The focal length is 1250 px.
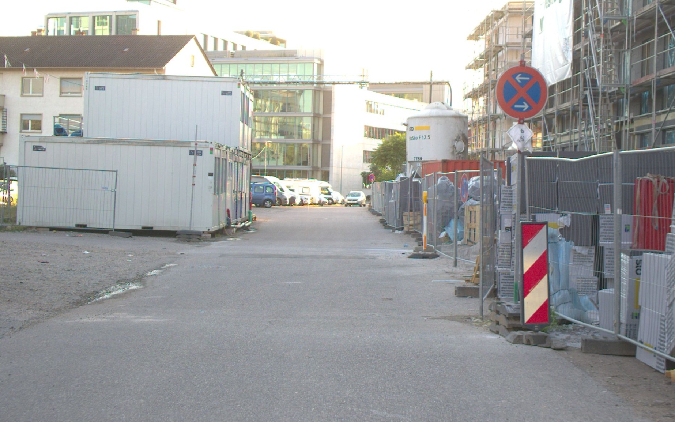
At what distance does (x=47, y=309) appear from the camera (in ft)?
52.5

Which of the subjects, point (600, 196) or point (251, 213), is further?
point (251, 213)

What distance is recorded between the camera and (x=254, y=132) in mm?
50933

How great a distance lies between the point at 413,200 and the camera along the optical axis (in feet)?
162

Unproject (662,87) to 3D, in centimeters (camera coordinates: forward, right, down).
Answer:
(3704, 960, -362)

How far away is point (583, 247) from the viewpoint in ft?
53.3

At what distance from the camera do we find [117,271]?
2272 cm

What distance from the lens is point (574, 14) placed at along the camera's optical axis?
48.1m

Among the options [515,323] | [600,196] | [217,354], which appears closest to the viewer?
[217,354]

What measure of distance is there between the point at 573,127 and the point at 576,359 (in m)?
42.2

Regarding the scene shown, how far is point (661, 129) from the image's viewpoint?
38.0 m

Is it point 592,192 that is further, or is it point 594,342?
point 592,192

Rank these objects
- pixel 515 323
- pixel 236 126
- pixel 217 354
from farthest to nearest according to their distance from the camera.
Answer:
pixel 236 126, pixel 515 323, pixel 217 354

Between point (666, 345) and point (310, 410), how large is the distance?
3.87 meters

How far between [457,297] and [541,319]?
6095 mm

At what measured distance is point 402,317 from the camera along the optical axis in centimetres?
1578

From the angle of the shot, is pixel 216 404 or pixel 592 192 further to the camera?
pixel 592 192

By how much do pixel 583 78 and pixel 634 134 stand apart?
3.91m

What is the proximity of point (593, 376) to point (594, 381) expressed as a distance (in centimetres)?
32

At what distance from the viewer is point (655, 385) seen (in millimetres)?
10582

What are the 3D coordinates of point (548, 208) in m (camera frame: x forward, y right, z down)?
(16.29, 2.74, -0.03)

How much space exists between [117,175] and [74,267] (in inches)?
641

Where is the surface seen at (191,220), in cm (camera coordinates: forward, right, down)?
(3893, -454, 29)
